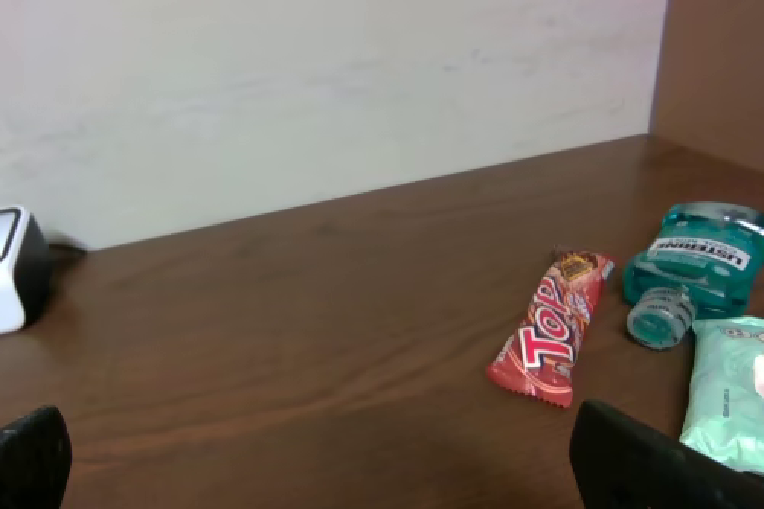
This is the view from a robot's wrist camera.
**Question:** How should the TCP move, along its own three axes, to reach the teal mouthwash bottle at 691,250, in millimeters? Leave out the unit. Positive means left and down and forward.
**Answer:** -261, 56, 245

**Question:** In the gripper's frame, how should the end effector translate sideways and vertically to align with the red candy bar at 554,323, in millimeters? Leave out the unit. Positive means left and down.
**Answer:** -157, 94

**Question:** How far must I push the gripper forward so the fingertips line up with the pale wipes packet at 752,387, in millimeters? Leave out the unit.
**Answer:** 131

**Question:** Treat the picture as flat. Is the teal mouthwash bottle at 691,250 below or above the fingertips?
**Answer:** above

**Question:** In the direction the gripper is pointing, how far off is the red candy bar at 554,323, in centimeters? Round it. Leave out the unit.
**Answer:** 21

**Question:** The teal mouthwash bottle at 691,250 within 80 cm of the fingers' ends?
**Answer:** yes

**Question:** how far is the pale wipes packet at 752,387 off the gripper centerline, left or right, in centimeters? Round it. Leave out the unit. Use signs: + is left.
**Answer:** -22

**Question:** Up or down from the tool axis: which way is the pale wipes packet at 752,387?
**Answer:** down

